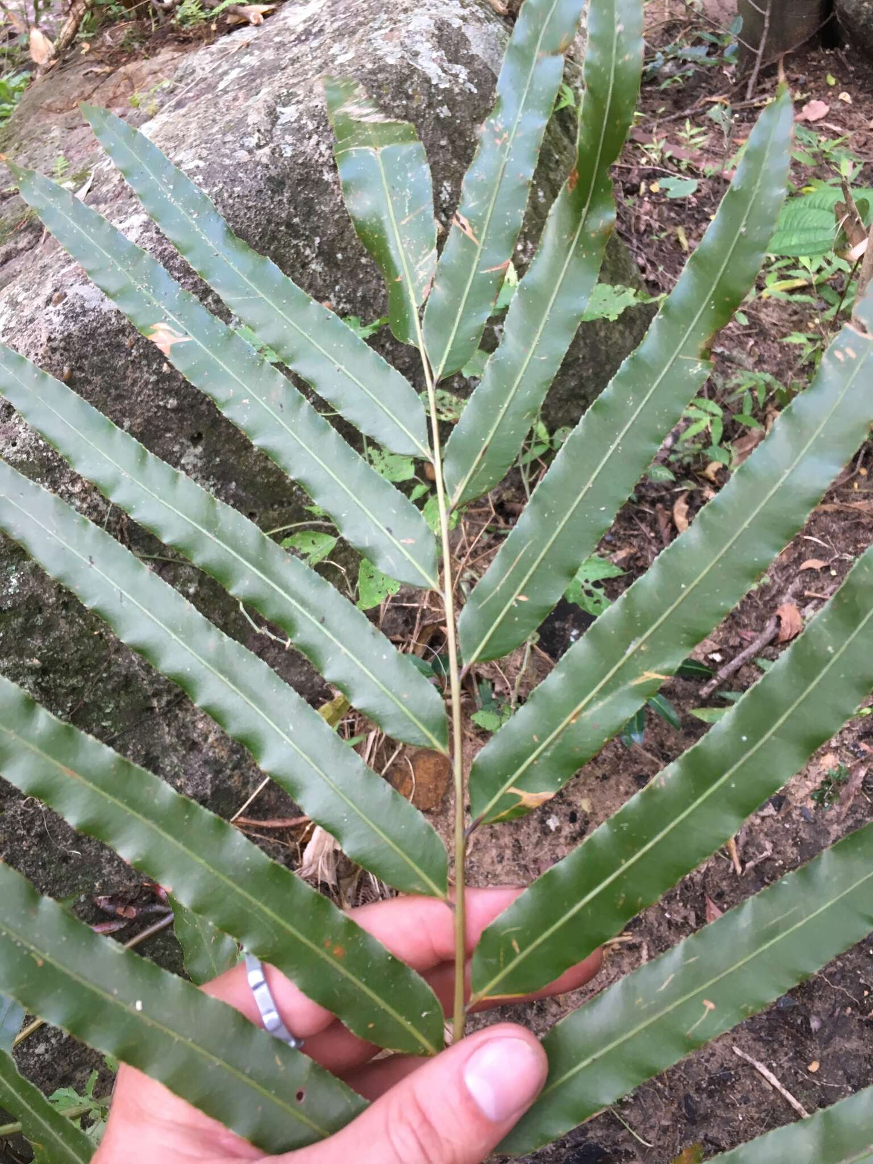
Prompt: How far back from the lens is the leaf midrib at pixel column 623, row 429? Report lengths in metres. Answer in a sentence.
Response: It's roughly 0.185 meters from the lens.

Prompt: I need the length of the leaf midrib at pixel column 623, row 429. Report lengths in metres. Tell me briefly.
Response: Somewhere around 0.112 meters.

